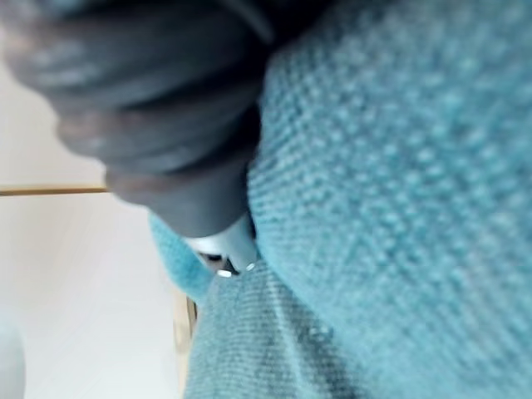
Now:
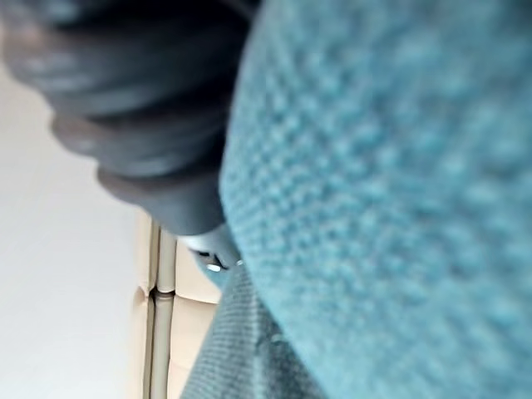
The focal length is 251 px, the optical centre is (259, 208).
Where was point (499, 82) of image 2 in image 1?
out of view
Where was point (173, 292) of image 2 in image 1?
out of view
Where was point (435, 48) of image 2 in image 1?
out of view
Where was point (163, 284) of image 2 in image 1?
out of view
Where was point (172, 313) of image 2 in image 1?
out of view
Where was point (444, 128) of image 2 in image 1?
out of view
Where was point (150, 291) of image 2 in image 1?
out of view
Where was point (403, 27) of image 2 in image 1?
out of view
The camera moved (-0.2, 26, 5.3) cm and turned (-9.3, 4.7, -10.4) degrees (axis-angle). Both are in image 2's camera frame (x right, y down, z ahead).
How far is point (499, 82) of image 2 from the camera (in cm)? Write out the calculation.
Same point in image 1: out of view, so can't triangulate
Estimated depth ≈ 2.5 cm
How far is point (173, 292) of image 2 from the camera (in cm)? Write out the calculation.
Same point in image 1: out of view, so can't triangulate
Estimated depth ≈ 76.9 cm
